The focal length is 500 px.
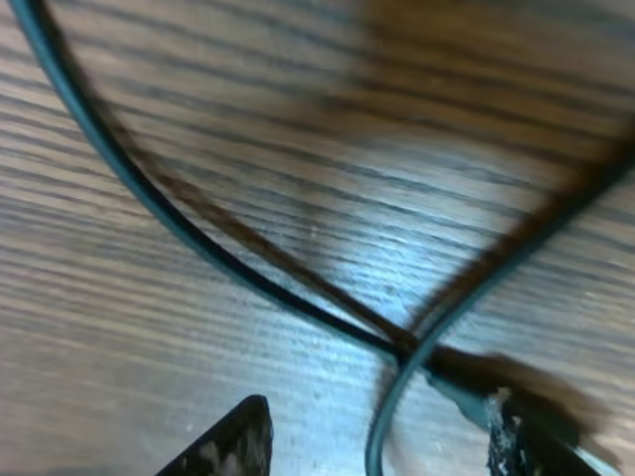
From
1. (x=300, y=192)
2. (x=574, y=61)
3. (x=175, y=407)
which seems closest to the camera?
(x=574, y=61)

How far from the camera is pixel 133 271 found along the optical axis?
0.384ft

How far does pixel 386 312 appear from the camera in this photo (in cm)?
10.9

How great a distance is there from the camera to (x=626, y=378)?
0.104 m

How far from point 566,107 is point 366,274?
0.050m

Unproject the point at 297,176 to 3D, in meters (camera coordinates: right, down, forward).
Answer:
(-0.003, -0.012, 0.096)

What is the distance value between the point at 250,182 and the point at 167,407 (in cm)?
7.5

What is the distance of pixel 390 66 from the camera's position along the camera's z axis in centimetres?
8.2

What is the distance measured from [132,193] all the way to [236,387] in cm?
5.6

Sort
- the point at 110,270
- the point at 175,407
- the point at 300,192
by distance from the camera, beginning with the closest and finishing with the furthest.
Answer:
the point at 300,192 < the point at 110,270 < the point at 175,407

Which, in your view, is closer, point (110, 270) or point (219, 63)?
point (219, 63)

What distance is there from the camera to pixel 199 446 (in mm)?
73

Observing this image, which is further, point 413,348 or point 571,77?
point 413,348

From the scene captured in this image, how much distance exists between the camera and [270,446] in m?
0.097

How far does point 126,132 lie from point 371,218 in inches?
1.93

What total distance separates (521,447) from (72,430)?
13.3 cm

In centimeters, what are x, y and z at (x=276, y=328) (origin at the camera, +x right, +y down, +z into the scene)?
(-0.9, 2.1, 11.7)

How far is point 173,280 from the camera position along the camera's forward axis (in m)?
0.116

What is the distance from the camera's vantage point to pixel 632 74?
0.242ft

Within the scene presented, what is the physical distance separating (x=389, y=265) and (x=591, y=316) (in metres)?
0.044

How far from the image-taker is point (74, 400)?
14.6cm

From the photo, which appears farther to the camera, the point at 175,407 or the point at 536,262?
the point at 175,407

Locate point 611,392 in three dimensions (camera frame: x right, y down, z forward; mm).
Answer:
(69, 36, 107)
